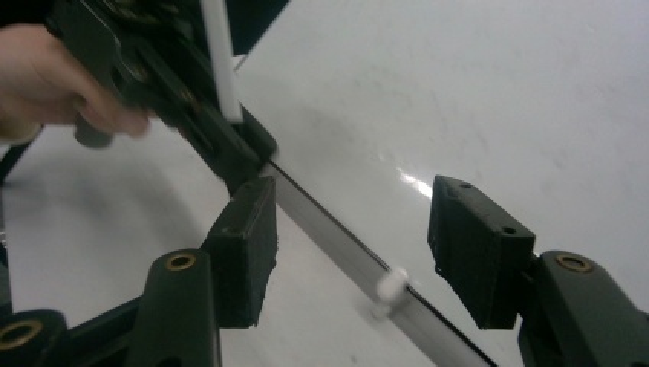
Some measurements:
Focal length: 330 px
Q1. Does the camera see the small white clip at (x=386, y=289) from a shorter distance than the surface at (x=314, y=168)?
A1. Yes.

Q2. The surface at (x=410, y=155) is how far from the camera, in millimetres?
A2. ~236 mm.

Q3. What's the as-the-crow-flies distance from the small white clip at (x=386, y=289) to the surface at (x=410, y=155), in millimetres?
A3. ~94 mm.

